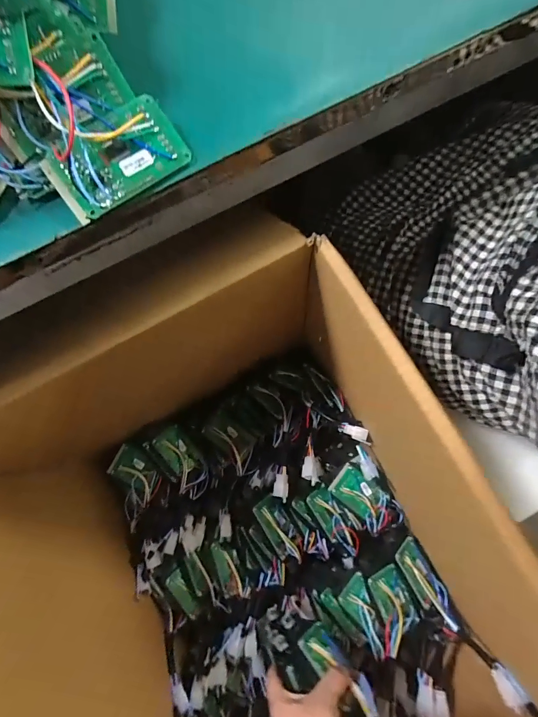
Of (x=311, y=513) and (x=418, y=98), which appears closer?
(x=418, y=98)

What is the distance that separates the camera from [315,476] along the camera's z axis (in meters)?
0.52

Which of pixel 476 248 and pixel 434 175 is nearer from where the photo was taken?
pixel 476 248

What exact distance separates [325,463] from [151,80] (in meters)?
0.55

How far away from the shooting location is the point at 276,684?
1.312ft

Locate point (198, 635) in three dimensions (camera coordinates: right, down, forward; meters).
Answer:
(-0.110, 0.435, 0.566)

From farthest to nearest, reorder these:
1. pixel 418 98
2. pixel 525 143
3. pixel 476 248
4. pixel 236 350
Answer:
pixel 236 350 → pixel 525 143 → pixel 476 248 → pixel 418 98

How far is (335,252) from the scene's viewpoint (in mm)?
300

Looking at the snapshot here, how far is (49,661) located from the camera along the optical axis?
0.46 m

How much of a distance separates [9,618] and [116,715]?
0.22 metres

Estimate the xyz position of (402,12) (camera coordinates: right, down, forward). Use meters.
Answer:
(0.178, -0.462, 0.480)

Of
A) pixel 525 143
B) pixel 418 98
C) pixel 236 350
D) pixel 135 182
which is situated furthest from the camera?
pixel 236 350

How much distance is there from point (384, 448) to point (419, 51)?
71.2 centimetres

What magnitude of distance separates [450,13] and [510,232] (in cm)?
35.3

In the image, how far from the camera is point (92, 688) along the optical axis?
0.49 metres

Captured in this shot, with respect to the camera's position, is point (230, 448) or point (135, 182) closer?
point (135, 182)

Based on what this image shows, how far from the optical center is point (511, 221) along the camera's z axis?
366 mm

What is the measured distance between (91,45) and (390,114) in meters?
0.21

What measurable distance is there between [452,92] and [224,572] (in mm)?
640

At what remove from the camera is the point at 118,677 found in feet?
1.75

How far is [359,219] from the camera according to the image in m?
0.49

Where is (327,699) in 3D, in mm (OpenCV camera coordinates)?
(59, 345, 364)

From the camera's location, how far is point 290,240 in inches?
11.96
